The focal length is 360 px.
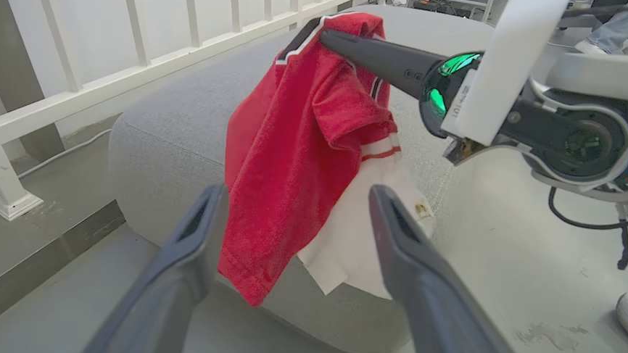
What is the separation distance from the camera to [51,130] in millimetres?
851

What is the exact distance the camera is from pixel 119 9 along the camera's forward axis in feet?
3.158

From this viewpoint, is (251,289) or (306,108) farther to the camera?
(251,289)

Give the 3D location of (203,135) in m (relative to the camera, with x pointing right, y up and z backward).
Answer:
(-0.157, 0.058, -0.491)

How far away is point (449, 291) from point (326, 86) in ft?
0.602

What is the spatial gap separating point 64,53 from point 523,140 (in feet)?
2.647

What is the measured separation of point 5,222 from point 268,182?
27.88 inches

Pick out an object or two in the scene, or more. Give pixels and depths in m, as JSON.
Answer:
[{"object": "jersey", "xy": [286, 166], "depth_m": 0.254}]

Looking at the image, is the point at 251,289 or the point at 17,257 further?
the point at 17,257

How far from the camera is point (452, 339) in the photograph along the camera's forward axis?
0.213 feet

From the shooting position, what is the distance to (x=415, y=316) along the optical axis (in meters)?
0.079

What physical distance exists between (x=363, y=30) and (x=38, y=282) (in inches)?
29.00

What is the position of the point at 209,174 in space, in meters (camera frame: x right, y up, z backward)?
(-0.140, 0.003, -0.466)

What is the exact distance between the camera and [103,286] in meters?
0.642

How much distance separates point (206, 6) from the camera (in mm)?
1190

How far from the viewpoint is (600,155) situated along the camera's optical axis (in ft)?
0.574

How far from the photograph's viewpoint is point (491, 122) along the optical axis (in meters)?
0.167

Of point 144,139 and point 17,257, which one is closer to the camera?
point 144,139
